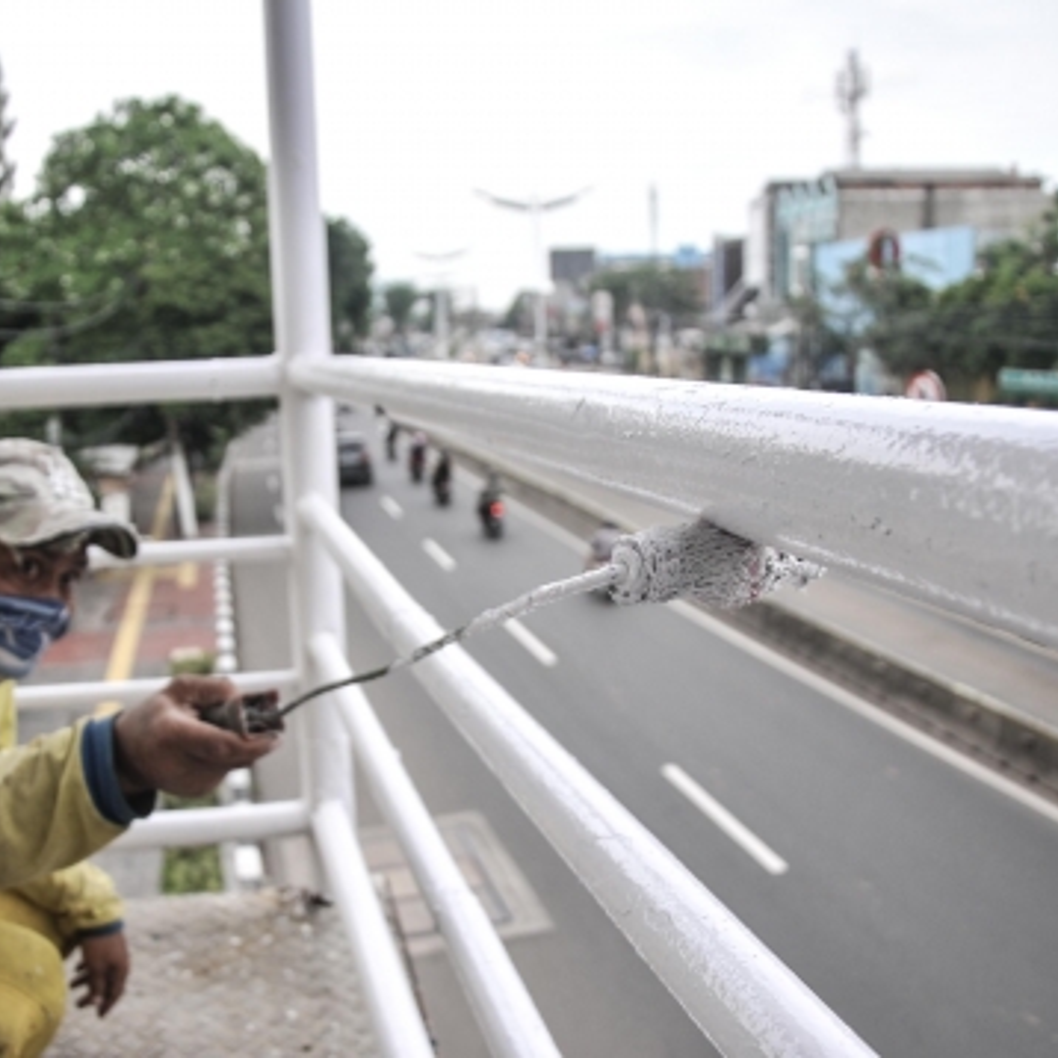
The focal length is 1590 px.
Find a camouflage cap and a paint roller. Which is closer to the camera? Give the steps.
Camouflage cap: pixel (19, 497), depth ~ 142.3 cm
Paint roller: pixel (625, 580), depth ~ 97.9 cm
Comparison: 97.9 < 142.3
Closer: paint roller
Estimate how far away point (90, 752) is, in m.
1.243
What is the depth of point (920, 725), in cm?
136.3
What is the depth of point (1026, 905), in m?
1.191
